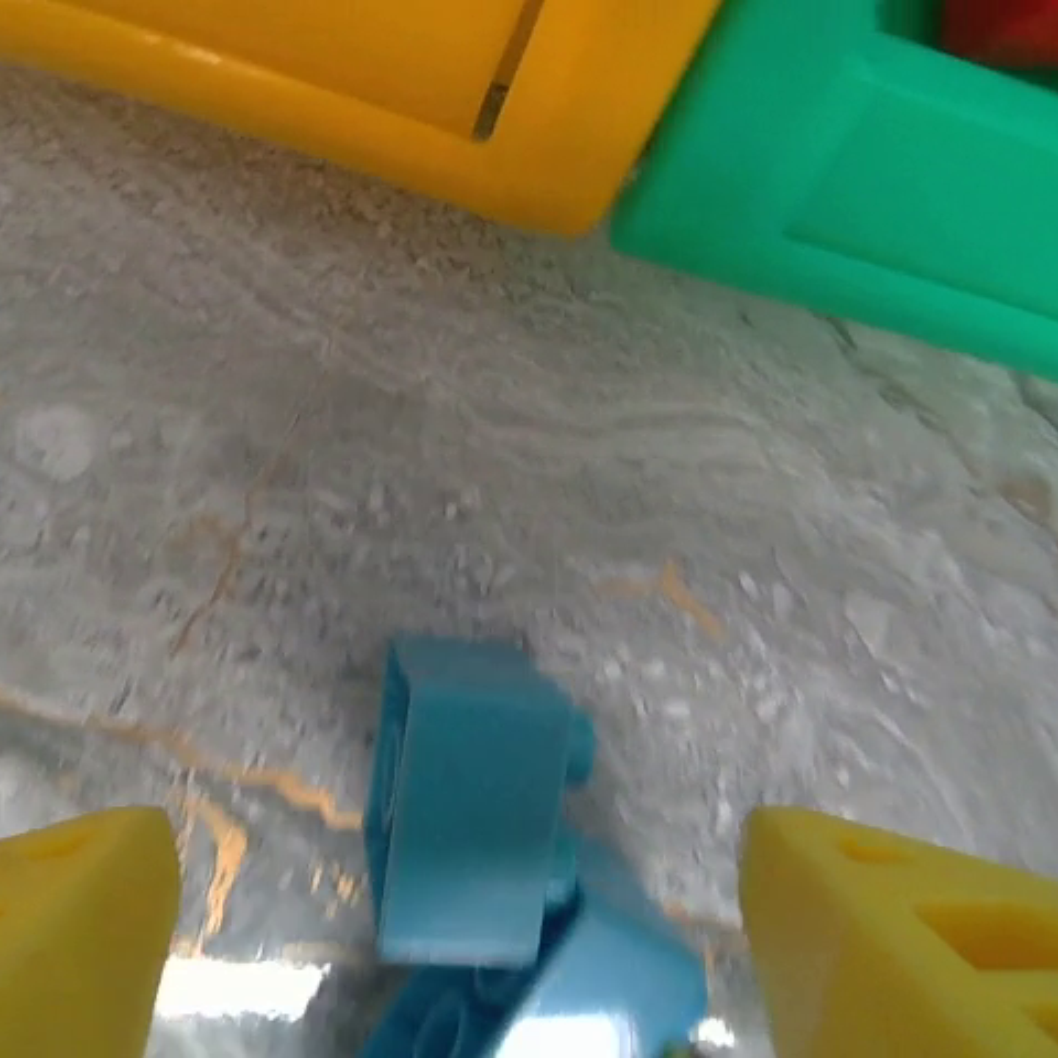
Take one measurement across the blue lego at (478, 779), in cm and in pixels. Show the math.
Physical span: about 4.1 cm
Endpoints: (453, 965), (497, 646)
Span in the image = sqrt((497 - 453)^2 + (965 - 646)^2) = 322 px
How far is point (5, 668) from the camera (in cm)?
12.0
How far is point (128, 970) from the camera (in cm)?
8.1
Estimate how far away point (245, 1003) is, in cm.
12.9
